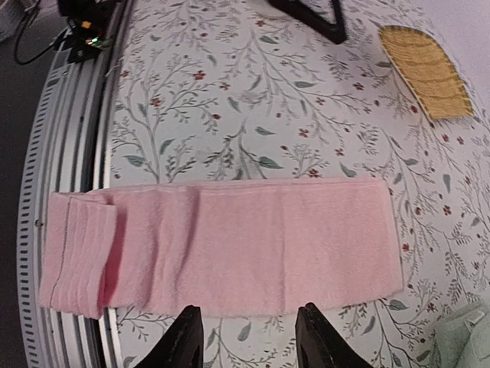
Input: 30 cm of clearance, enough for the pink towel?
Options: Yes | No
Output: Yes
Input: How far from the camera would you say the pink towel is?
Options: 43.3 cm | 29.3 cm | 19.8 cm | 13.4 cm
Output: 29.3 cm
